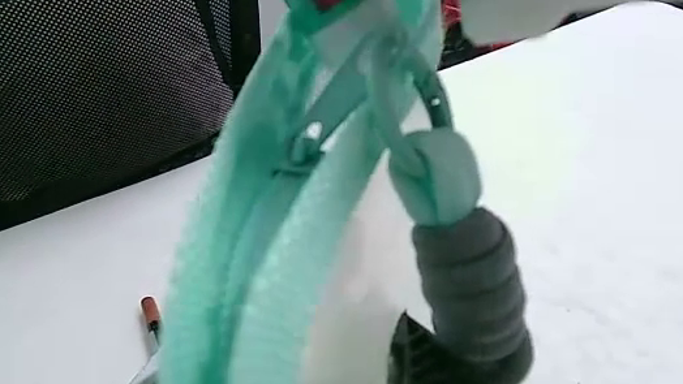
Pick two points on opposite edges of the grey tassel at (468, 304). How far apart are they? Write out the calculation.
Real span ≈ 2.3 cm
Endpoints: (431, 313), (524, 293)
Span in the image = √((524 - 431)² + (313 - 293)²) = 95 px
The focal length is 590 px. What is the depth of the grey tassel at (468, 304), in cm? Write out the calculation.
Depth = focal length × real span / span in the image = 590 × 2.3 / 95 = 14.3 cm
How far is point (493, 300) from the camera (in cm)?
14.4
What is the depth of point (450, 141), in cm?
13.6
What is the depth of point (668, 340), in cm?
34.2
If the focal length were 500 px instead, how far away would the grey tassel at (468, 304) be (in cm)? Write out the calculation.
Depth = focal length × real span / span in the image = 500 × 2.3 / 95 = 12.1 cm
